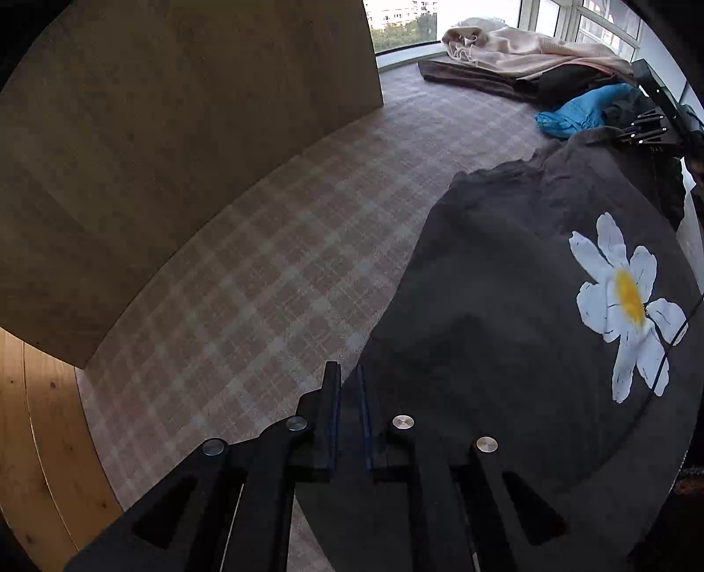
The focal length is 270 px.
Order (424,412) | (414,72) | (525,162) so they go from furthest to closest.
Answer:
(414,72)
(525,162)
(424,412)

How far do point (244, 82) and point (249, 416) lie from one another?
289 millimetres

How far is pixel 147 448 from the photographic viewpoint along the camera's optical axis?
16.3 centimetres

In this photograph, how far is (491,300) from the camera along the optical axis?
0.170 meters

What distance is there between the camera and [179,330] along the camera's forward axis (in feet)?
0.652

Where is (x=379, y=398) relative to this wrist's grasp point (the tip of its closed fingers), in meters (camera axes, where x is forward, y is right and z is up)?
(-0.036, 0.011, -0.002)

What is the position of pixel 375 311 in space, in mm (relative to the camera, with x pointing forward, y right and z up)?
(186, 18, -9)

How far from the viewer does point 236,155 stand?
0.785 ft

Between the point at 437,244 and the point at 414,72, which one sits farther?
the point at 414,72

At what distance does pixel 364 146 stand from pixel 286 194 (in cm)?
9.8

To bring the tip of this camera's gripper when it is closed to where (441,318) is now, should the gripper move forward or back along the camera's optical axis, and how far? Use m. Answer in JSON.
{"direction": "forward", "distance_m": 0.041}

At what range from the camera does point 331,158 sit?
0.249m

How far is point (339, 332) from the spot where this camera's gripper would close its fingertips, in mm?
55

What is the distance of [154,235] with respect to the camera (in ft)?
0.762

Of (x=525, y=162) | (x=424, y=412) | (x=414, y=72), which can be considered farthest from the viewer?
(x=414, y=72)

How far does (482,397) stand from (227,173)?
12.08 inches

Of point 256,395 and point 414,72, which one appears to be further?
point 414,72

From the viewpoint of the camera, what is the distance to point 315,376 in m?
0.175

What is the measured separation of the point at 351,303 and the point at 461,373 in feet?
0.291

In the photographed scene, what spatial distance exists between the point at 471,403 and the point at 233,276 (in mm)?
202

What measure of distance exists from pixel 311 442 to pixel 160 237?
278 millimetres

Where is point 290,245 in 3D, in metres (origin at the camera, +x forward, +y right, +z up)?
(0.214, -0.048, 0.043)

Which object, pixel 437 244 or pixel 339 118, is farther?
pixel 339 118

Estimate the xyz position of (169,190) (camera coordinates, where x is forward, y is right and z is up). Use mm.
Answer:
(215, -183, 110)

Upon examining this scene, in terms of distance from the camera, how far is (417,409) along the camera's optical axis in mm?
154

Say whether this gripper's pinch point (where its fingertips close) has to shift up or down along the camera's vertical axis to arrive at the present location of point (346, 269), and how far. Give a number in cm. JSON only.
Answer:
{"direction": "up", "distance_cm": 5.7}

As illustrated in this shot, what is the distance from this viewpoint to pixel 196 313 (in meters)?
0.202
